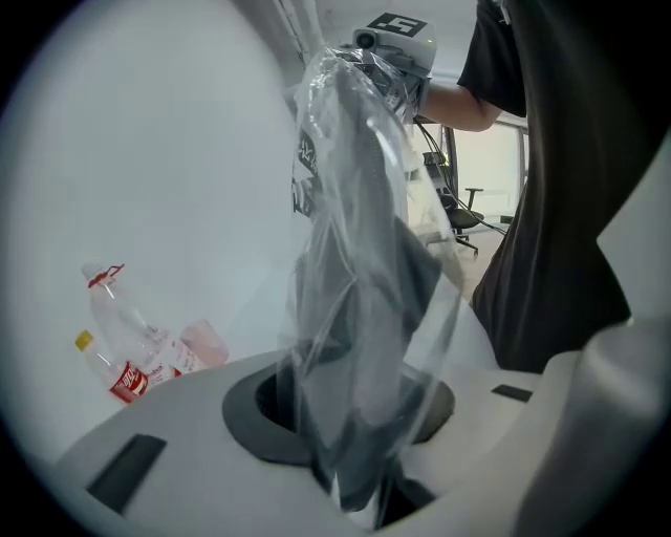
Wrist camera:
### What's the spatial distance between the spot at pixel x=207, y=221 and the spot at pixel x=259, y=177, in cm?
approx. 39.3 centimetres

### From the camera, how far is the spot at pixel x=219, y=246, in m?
approx. 0.385 metres

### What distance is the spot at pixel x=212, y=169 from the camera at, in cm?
approx. 35.4 centimetres

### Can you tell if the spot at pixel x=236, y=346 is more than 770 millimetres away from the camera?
no

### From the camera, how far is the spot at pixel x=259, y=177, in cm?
approx. 61.4 centimetres

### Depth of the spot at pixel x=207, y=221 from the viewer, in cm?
approx. 34.4 centimetres

